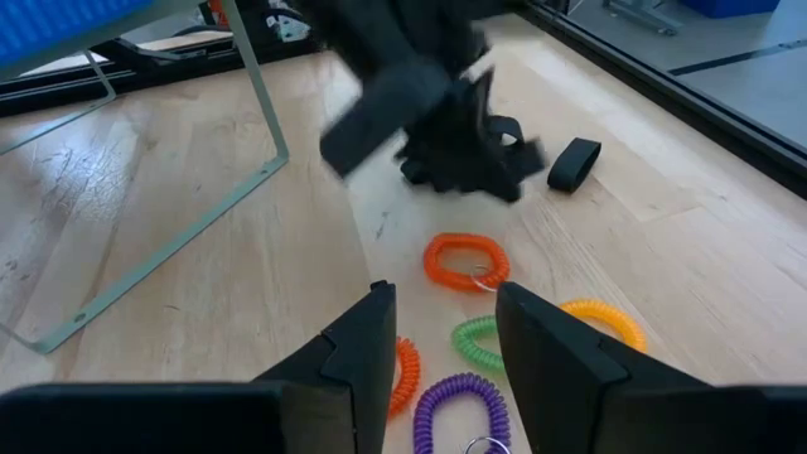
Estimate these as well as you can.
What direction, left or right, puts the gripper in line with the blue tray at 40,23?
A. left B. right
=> A
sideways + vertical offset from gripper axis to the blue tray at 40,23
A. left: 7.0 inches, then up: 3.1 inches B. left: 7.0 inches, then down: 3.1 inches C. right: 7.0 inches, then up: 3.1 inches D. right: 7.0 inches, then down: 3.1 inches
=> A
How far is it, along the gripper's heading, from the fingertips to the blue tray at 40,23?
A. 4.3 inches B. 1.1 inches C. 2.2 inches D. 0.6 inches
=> A
